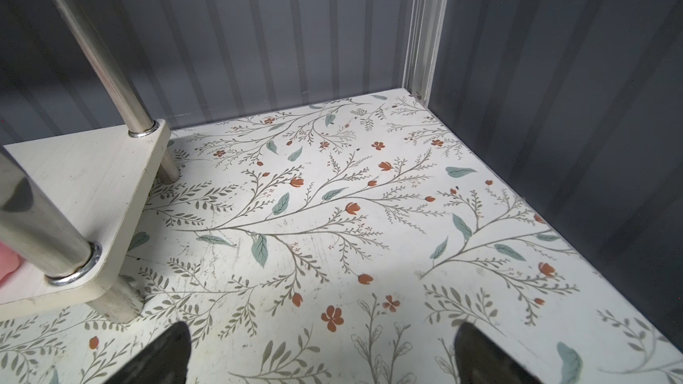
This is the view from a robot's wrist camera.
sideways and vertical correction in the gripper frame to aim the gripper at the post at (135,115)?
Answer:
left by 0.187 m, up by 0.024 m
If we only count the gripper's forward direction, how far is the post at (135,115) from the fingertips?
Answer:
0.211 m
